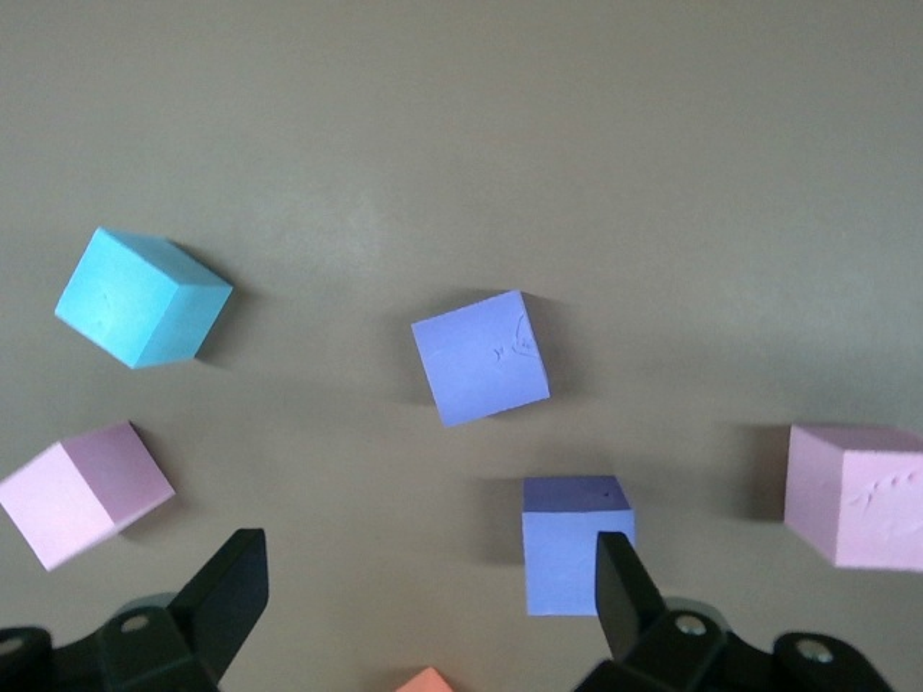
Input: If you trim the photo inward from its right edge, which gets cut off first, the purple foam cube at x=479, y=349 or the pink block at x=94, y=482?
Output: the purple foam cube
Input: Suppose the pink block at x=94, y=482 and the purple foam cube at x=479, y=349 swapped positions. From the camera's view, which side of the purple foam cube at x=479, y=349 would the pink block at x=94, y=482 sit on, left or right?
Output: right
